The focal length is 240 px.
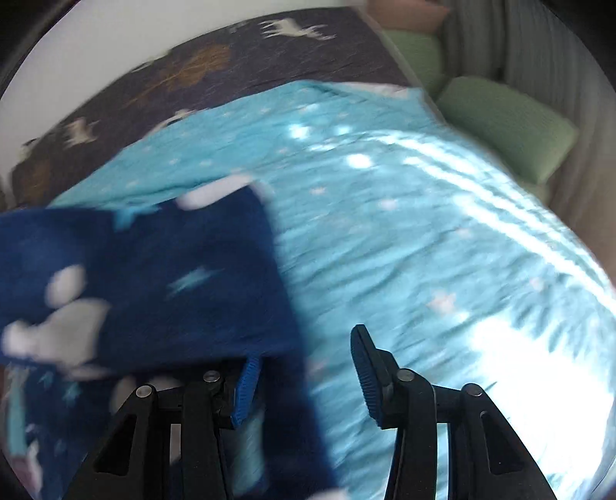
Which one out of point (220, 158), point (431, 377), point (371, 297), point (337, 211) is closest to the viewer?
point (431, 377)

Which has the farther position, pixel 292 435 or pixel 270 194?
pixel 270 194

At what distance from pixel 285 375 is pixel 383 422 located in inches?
2.61

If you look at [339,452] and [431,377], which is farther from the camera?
[431,377]

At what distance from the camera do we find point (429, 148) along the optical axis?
357 mm

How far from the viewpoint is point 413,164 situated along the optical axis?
0.993 ft

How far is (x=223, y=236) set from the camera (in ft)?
0.59

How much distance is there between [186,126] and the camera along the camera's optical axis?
1.505ft

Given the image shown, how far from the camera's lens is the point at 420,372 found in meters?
0.12

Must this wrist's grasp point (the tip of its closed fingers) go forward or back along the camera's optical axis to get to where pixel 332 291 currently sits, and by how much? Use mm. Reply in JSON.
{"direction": "forward", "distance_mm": 27}

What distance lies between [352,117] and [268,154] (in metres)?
0.24

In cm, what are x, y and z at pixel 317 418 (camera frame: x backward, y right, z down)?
(-10.4, 0.4, 7.5)

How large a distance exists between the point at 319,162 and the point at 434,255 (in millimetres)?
194

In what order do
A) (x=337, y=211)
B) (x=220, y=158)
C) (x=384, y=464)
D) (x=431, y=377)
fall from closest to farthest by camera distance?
(x=384, y=464) → (x=431, y=377) → (x=337, y=211) → (x=220, y=158)

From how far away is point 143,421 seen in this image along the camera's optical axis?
49 mm

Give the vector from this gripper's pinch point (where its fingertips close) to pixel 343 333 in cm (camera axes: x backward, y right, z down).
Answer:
(-0.7, 1.9, 0.0)

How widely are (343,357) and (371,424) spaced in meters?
0.04

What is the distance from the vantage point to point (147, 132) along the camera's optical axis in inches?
18.98

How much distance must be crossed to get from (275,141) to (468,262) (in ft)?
1.53

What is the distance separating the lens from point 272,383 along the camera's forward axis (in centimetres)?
11.5

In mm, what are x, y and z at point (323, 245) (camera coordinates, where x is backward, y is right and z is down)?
(-183, 11, -20)

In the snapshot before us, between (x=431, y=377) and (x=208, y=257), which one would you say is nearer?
(x=431, y=377)

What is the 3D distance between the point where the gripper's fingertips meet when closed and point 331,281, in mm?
46

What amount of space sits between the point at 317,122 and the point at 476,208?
42.8 cm

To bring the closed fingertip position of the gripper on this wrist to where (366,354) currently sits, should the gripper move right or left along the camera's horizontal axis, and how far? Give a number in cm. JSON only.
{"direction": "right", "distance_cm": 2.2}

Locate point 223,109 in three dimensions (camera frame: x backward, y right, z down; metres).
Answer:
(-0.477, -0.220, -0.412)

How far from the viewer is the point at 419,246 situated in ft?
0.58
